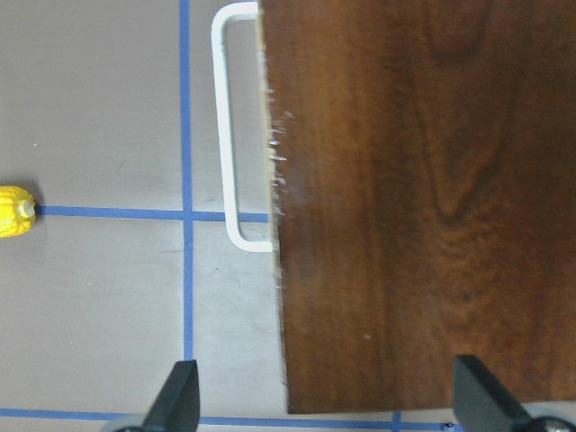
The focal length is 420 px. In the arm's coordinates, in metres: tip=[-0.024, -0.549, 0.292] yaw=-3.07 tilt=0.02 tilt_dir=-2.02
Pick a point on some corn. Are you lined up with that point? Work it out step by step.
Corn: at (16, 202)
Spot straight below the gripper: (311, 301)
Gap right in the image ≈ -0.283 m
Gap up in the image ≈ 0.054 m
Image right, in the arm's axes = (cos(yaw), sin(yaw)) = (cos(-3.07), sin(-3.07)) = (-0.997, -0.072)
Image up, in the arm's axes = (-sin(yaw), cos(yaw)) = (0.072, -0.997)
Move = gap right * image right + gap up * image up = -0.283 * (-0.997, -0.072) + 0.054 * (0.072, -0.997) = (0.286, -0.033) m
New position = tip + move = (-0.024, -0.549) + (0.286, -0.033) = (0.262, -0.582) m
Length of the move = sqrt(0.286^2 + (-0.033)^2) = 0.288 m
Lined up (within 0.02 m)? 0.288 >= 0.02, so no
